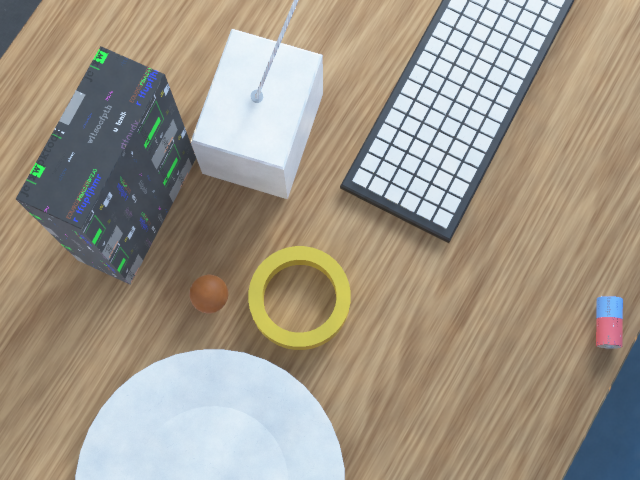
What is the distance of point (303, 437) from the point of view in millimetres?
1062

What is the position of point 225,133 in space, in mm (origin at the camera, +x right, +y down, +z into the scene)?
(-93, -105, 1040)

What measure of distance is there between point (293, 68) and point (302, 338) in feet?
0.890

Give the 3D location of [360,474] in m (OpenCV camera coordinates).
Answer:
(0.041, 0.235, 1.063)

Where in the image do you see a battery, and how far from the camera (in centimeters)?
(609, 322), 107.3 centimeters

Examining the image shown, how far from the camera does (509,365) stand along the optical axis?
3.572ft

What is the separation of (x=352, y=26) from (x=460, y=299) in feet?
1.079

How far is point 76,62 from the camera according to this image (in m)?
1.174

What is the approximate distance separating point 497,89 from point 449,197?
13.3 centimetres

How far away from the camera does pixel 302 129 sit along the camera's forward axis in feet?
3.543

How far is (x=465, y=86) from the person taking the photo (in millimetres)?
1146

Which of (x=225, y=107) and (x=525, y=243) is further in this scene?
(x=525, y=243)

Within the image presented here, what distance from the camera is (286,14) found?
1.186 m

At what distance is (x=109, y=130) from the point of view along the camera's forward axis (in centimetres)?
90.9

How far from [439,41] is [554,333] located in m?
0.339

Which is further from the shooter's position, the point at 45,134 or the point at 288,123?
the point at 45,134

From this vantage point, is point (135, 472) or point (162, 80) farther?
point (135, 472)

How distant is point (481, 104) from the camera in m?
1.140
